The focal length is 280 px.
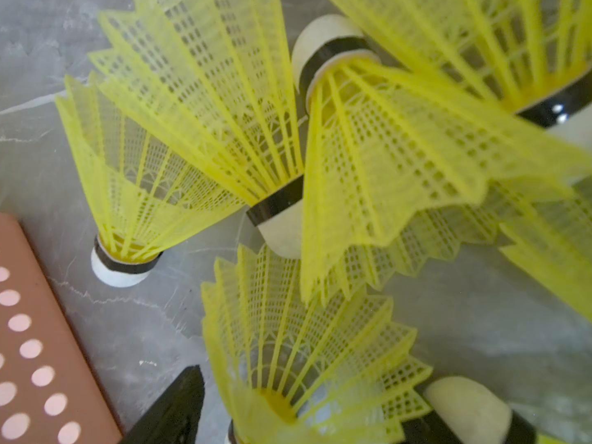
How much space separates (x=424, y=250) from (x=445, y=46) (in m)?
0.06

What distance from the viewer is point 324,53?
81 millimetres

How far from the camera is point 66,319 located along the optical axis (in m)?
0.16

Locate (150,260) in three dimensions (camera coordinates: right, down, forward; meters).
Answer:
(-0.065, 0.016, 0.121)

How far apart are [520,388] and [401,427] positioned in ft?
0.15

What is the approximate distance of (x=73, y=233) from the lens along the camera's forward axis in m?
0.16

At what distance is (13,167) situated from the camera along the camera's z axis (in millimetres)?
177

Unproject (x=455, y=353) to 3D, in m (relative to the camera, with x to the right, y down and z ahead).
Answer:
(0.054, 0.042, 0.096)

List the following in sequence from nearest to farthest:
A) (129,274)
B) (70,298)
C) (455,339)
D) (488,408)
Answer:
1. (488,408)
2. (455,339)
3. (129,274)
4. (70,298)

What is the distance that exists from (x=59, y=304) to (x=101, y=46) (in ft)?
0.47

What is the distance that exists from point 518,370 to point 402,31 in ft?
0.33

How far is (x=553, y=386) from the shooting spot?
88 mm

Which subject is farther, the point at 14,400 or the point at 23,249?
the point at 23,249

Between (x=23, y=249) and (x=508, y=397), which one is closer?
(x=508, y=397)

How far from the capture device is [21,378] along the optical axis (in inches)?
4.93

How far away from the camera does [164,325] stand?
5.41 inches

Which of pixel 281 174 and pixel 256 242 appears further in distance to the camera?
pixel 256 242

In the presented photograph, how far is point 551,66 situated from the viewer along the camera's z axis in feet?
0.21

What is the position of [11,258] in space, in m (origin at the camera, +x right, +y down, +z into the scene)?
(-0.164, 0.020, 0.152)

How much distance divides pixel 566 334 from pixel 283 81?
112 millimetres

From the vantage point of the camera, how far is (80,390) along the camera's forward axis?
0.14 m

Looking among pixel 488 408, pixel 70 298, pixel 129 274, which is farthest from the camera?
pixel 70 298

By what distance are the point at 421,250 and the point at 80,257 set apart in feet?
0.59
